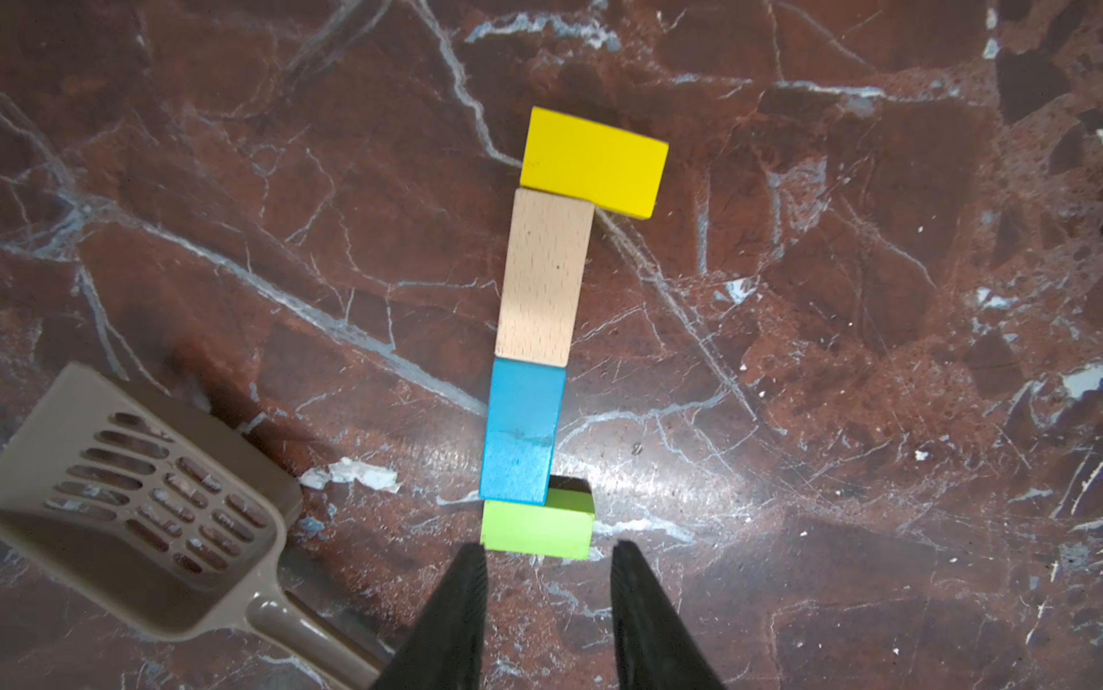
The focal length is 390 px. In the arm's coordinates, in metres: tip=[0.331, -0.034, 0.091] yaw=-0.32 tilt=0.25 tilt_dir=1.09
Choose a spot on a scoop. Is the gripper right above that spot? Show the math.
Scoop: at (150, 508)
Where the gripper would land: (543, 435)
Offset right in the image: about -0.180 m
Offset up in the image: about -0.038 m
Image right, in the arm's axes = (cos(yaw), sin(yaw)) = (cos(-0.32), sin(-0.32)) = (0.949, -0.315)
Image up, in the arm's axes = (-sin(yaw), cos(yaw)) = (0.315, 0.949)
Move = offset right * image right + offset up * image up = -0.180 * (0.949, -0.315) + (-0.038) * (0.315, 0.949) = (-0.183, 0.021) m
Goal = tip + move = (0.331, -0.034) + (-0.183, 0.021) = (0.148, -0.013) m
Length of the move = sqrt((-0.183)^2 + 0.021^2) = 0.184 m
Lined up (within 0.02 m)? 0.184 >= 0.02, so no
